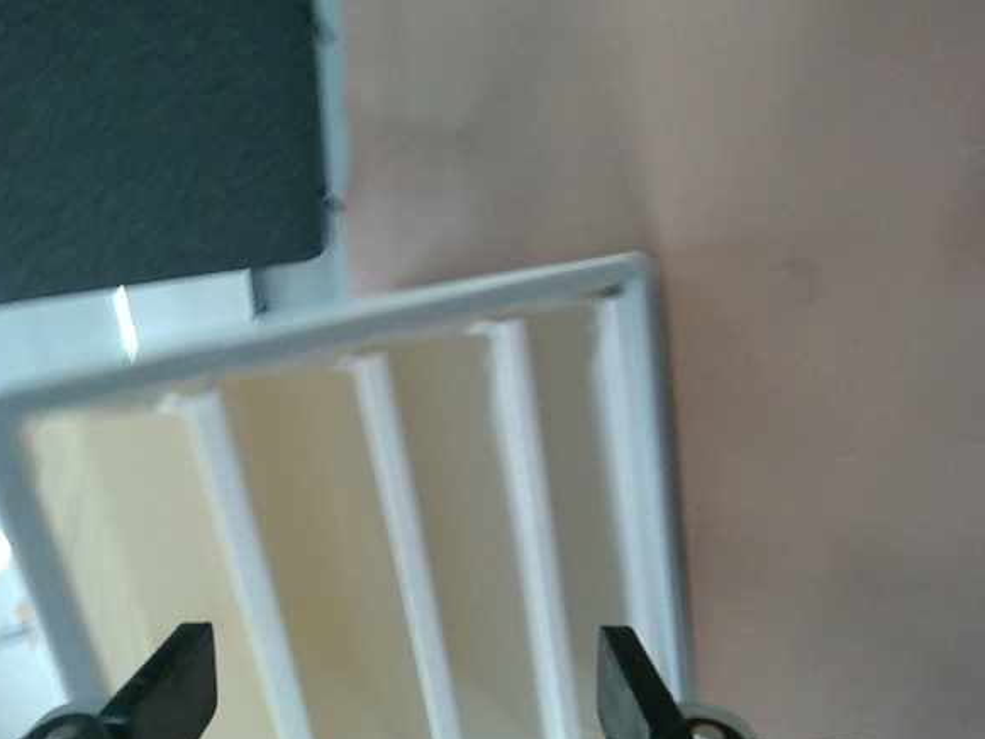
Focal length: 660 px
Question: Measure the gap from the fingertips to the drawer fronts at (x=409, y=509). Reply in plain English.
Answer: Close to 12.3 cm.

